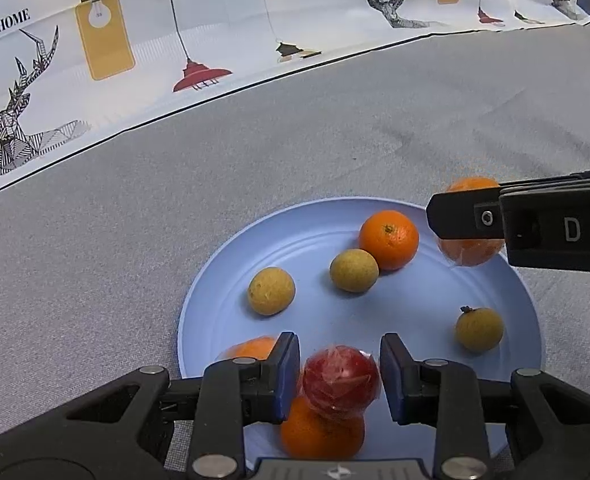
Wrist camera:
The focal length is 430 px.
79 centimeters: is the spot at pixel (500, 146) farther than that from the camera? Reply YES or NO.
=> NO
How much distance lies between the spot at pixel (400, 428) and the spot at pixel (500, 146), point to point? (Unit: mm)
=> 297 millimeters
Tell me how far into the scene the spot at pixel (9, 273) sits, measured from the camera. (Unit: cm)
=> 28.6 centimeters
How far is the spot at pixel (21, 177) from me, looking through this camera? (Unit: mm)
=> 384 millimeters
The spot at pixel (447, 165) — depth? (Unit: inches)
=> 14.0 inches
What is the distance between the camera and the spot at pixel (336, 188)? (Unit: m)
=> 0.342 meters
